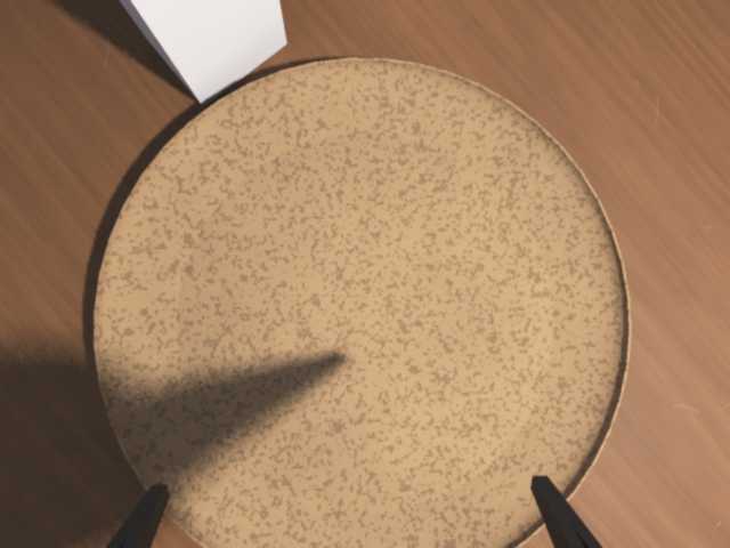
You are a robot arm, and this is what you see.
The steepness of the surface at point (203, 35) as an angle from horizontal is 90 degrees.
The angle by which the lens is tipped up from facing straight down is 5 degrees.
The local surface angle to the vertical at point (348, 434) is 90 degrees.
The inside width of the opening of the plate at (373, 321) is 0.223 meters.
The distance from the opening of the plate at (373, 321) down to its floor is 0.013 meters.
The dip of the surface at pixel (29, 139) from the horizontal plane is 0 degrees.
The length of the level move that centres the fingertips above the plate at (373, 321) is 0.041 meters.
